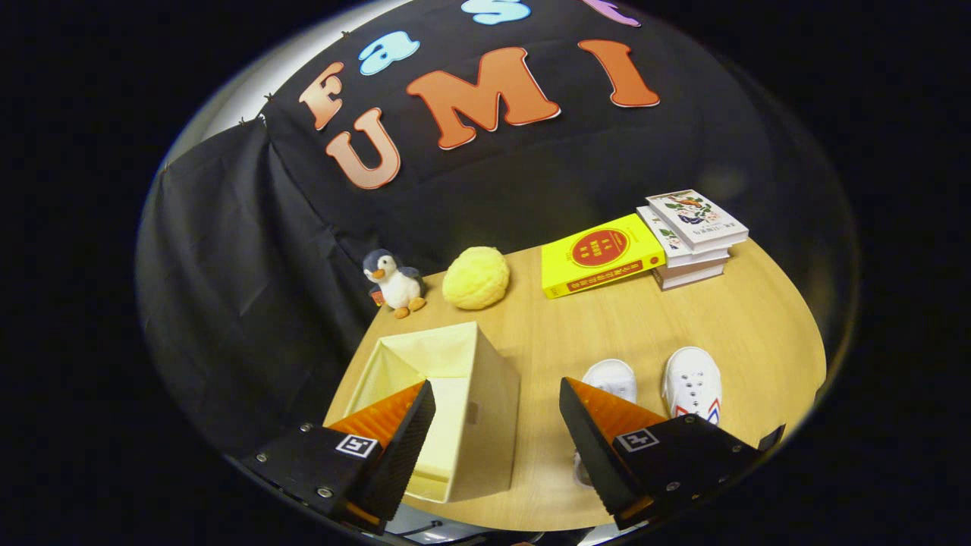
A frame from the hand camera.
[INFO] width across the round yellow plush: 5.4 inches
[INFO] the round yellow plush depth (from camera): 20.7 inches
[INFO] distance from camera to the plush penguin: 26.0 inches
